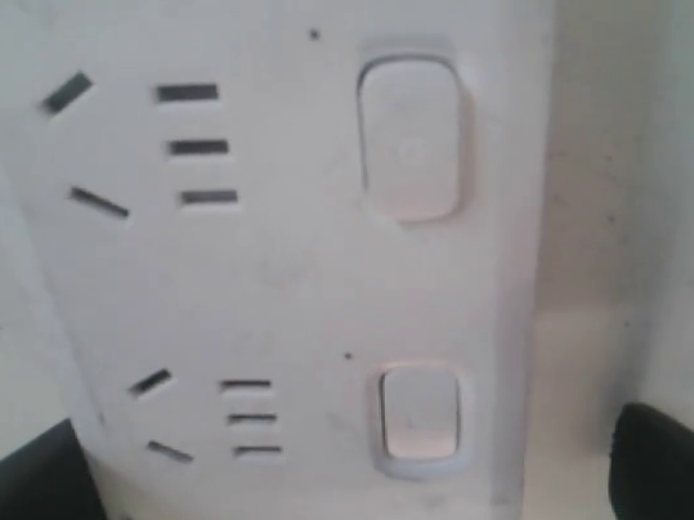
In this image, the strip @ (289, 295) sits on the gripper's left.
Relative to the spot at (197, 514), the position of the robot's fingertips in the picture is higher.
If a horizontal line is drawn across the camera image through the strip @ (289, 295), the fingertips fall below it.
